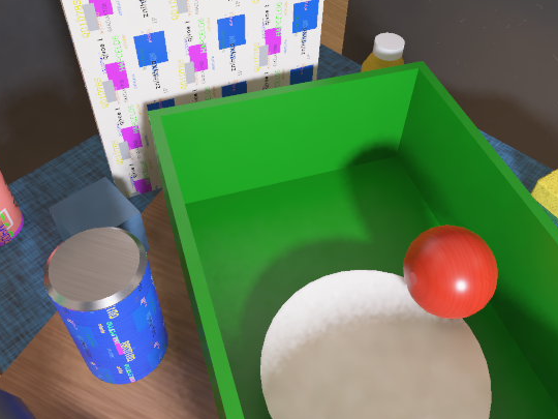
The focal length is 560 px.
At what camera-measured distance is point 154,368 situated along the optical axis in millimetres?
449

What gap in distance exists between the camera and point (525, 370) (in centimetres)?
45.8

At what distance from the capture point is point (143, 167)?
1.786 feet

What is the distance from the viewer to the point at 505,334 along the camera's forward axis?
1.567 ft

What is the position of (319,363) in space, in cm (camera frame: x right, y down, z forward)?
(3.2, 12.2, 44.9)

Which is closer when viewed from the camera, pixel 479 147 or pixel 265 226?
pixel 479 147

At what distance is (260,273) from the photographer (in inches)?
20.09

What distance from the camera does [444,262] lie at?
0.41 metres

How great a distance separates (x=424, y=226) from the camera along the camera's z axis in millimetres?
549

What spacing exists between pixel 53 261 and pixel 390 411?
0.27 meters

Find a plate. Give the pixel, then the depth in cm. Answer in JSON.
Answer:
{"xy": [374, 384], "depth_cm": 44.0}

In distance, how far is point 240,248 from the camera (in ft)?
1.73

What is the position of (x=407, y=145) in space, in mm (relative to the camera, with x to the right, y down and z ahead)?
(133, -66, 577)

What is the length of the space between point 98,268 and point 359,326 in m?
0.22

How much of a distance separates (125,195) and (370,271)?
0.25 metres

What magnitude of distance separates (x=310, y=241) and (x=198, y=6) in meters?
0.23
